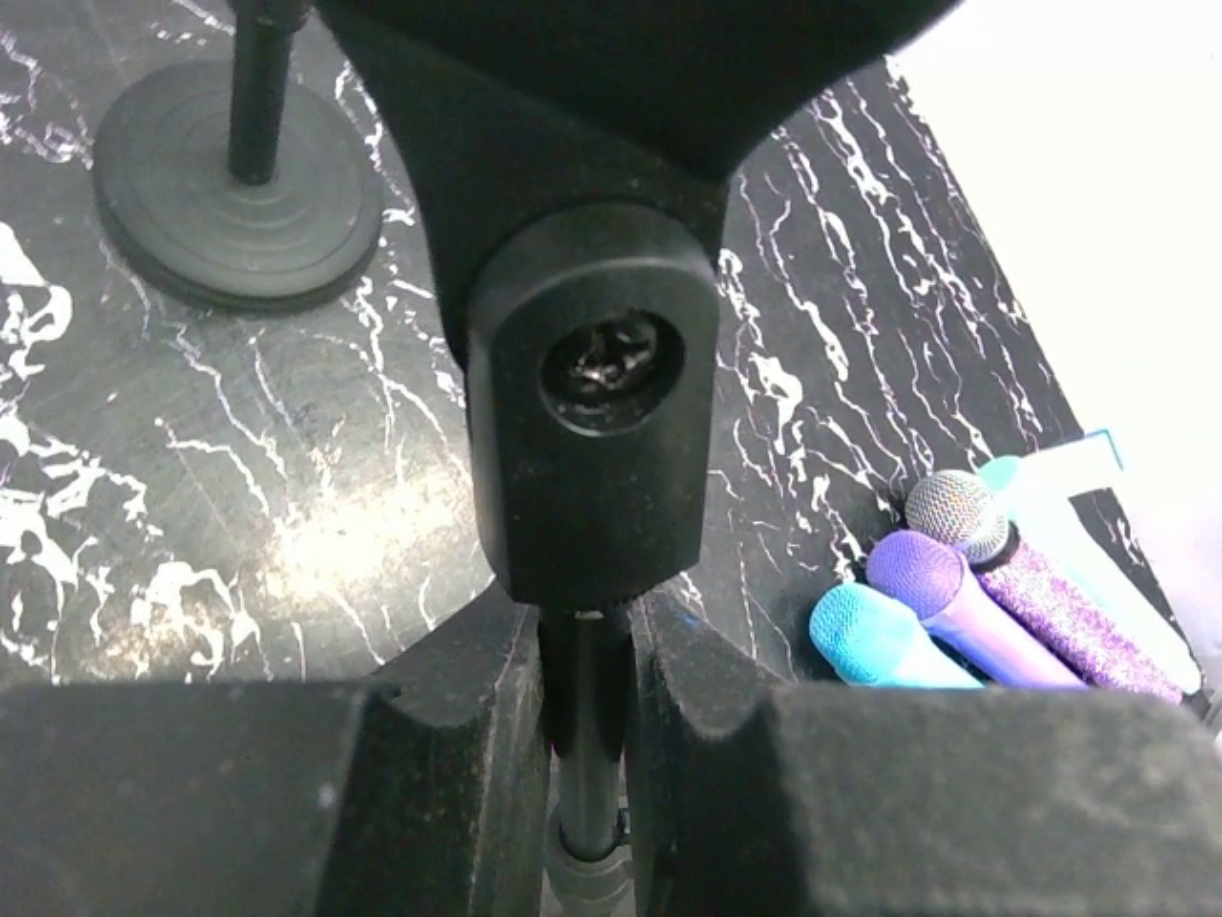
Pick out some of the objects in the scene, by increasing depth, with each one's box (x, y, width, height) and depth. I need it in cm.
blue microphone: [810, 583, 171, 105]; 36.5 cm
purple microphone: [867, 531, 218, 157]; 39.5 cm
purple glitter microphone: [905, 472, 277, 231]; 42.0 cm
light turquoise microphone: [976, 457, 225, 236]; 45.6 cm

